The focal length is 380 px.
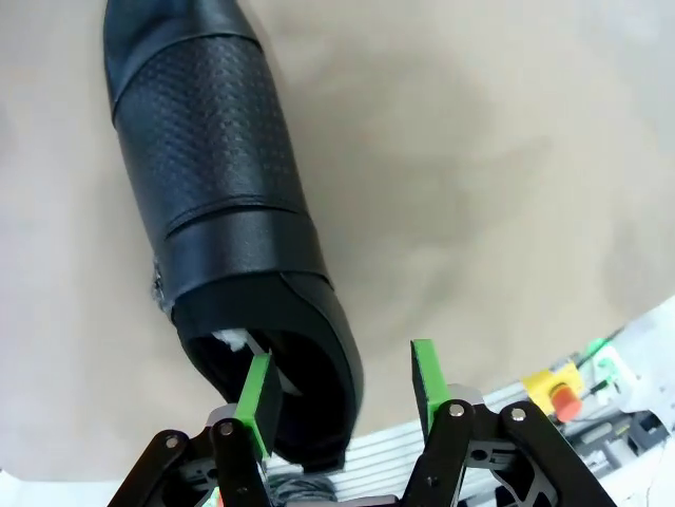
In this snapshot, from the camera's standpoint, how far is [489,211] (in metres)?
0.224

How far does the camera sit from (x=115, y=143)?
7.31 inches

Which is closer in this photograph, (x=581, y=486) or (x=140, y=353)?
(x=581, y=486)

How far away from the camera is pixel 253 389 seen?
115 millimetres

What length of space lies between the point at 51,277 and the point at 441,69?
0.947ft

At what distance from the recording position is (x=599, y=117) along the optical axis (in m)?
0.198

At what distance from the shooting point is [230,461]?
8.4 centimetres

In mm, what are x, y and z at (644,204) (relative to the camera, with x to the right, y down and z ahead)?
(241, -43, 230)

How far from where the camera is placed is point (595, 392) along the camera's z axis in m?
0.460

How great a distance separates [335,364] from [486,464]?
75 millimetres

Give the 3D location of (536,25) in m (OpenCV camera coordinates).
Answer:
(0.115, -0.135, 0.171)

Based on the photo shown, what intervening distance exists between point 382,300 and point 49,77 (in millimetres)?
256

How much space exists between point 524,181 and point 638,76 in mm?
126

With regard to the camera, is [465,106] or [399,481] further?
[399,481]

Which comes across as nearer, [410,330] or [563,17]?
[563,17]

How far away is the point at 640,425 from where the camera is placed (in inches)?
23.43

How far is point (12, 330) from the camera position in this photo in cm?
24.0

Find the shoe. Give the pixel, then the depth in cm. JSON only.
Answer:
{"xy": [216, 180], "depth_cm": 13.0}
